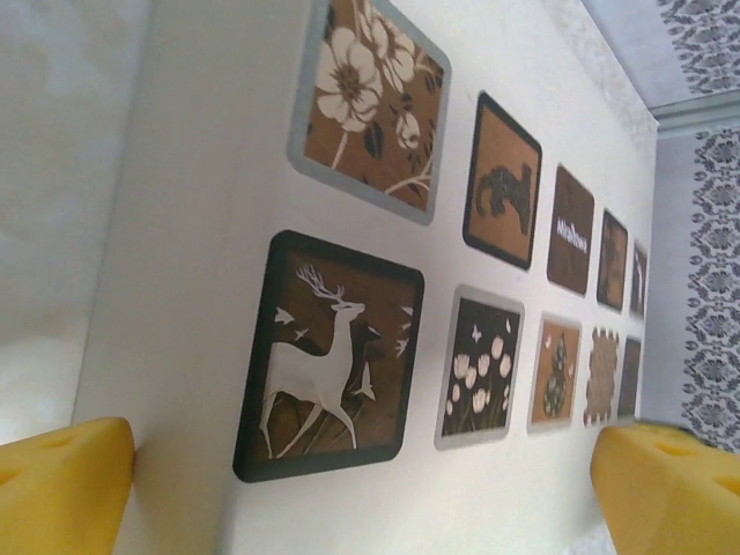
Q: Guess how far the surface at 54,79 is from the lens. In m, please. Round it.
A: 0.12 m or so.
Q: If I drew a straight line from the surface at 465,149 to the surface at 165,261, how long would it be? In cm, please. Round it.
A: Close to 8 cm.
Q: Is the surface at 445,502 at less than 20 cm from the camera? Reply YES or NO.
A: YES
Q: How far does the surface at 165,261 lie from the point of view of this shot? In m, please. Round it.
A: Somewhere near 0.10 m.
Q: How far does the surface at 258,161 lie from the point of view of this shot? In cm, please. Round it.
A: Estimated at 8 cm.
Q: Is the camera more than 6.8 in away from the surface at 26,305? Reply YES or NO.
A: NO
